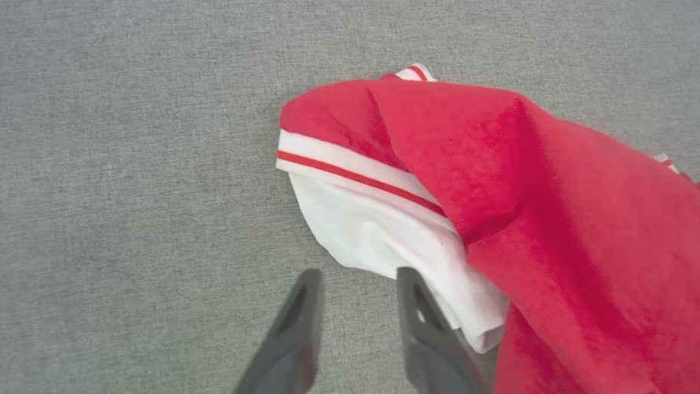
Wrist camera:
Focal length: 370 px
> The point at [513, 143] or the point at [101, 283], which one's closer?
The point at [513, 143].
> Tell me which of the point at [575, 365] and the point at [460, 29] is more distant from the lens.
The point at [460, 29].
> How far away does the point at [552, 260] sit from the point where this was shot in cm?
Around 12.7 cm.
> Let me know the depth of the point at [405, 109]. Measure in cm.
Around 13.4 cm.
> From the camera, how far is the point at [75, 225] in cm?
Around 17.2 cm.
> How far is the point at [405, 109] to the point at [552, 260] in cm?
Around 7.5 cm.
